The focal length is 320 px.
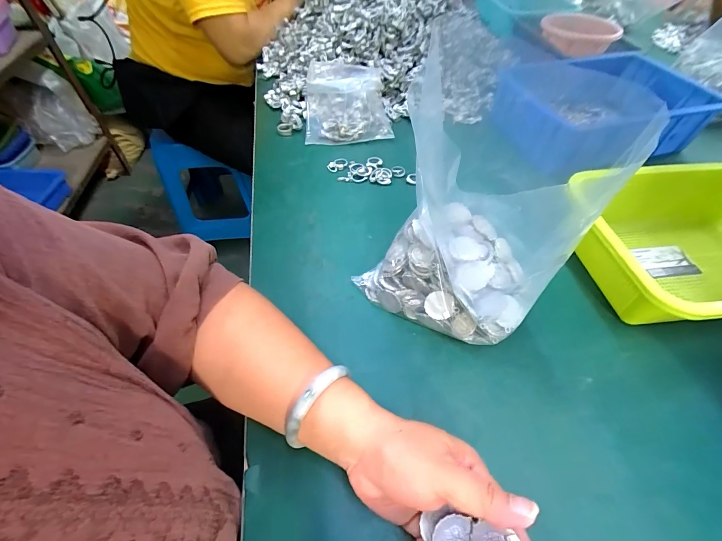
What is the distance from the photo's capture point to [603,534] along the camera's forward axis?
0.24 meters

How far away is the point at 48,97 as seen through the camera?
4.199 feet

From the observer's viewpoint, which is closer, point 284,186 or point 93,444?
point 93,444

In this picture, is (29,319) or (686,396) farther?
(686,396)

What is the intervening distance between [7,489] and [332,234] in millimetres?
341

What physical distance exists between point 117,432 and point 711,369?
489 mm

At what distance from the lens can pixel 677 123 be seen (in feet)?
1.59

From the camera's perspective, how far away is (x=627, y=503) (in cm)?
25.1

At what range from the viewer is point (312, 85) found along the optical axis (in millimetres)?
521

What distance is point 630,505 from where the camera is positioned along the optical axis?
0.25m

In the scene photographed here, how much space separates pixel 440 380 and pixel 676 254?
0.35 metres

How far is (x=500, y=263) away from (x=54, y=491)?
1.105ft

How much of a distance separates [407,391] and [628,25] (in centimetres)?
116.7

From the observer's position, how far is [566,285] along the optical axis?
36.8 cm

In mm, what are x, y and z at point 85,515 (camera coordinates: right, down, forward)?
(-121, 108, 143)

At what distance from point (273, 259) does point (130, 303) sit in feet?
0.63

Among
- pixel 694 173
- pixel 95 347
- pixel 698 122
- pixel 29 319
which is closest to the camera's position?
pixel 29 319

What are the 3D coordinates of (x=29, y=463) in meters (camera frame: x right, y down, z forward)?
(-0.137, 0.079, 0.134)

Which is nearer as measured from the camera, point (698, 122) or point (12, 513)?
point (12, 513)

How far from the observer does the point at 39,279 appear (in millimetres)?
164

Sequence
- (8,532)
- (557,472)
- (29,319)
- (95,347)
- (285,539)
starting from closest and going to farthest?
(8,532) < (29,319) < (95,347) < (285,539) < (557,472)

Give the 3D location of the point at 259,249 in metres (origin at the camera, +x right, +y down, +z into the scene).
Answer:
(-0.127, -0.027, 0.406)

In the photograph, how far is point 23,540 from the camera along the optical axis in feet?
0.42
